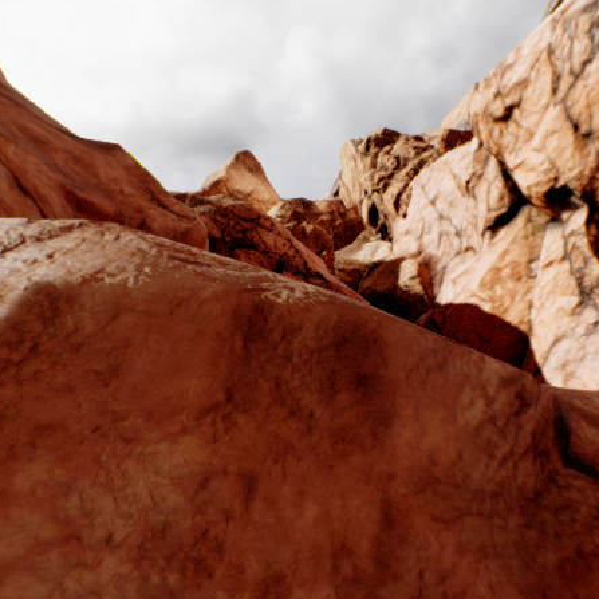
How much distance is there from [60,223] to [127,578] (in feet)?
6.89

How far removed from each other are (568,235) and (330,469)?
19672mm

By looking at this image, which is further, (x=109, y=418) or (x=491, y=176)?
(x=491, y=176)

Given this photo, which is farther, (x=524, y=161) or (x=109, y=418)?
(x=524, y=161)

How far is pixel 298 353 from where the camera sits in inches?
86.3

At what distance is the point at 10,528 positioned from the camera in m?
1.40

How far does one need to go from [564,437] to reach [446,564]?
1.65 meters

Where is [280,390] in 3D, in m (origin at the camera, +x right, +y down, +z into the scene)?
(-0.09, 0.44, 2.06)

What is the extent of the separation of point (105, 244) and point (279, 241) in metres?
20.1

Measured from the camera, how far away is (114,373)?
6.07 ft

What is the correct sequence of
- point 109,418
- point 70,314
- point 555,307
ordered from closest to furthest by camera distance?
point 109,418, point 70,314, point 555,307

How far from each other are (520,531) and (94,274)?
2.68m

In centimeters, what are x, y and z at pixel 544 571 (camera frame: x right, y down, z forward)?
(131, 145, 222)

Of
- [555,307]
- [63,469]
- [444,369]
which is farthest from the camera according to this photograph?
[555,307]

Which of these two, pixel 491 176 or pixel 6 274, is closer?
pixel 6 274

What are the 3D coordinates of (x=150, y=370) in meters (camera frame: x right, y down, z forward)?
(-0.65, 0.32, 1.88)

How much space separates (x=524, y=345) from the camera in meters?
19.7

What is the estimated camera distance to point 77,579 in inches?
54.0

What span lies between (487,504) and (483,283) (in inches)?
866

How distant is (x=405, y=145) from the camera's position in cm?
5194

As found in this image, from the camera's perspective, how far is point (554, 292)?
18.0 meters

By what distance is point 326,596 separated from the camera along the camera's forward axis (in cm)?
178

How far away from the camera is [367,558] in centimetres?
192
